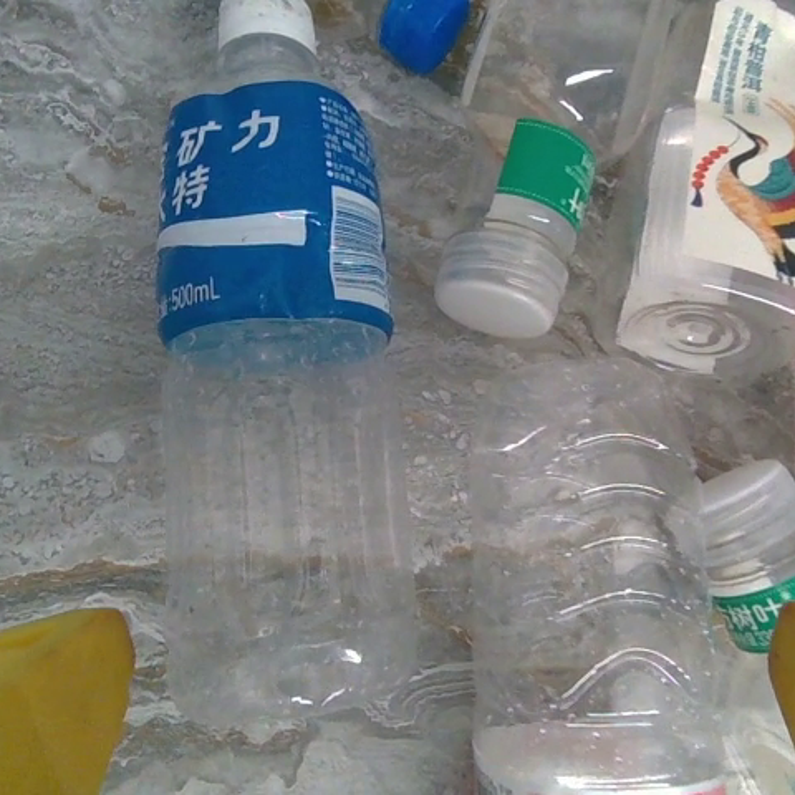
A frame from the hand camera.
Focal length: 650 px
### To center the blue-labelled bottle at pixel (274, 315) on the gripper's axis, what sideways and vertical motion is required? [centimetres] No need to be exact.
left: 4, up: 2

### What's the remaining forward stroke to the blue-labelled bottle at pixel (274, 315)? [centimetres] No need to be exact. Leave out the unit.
9

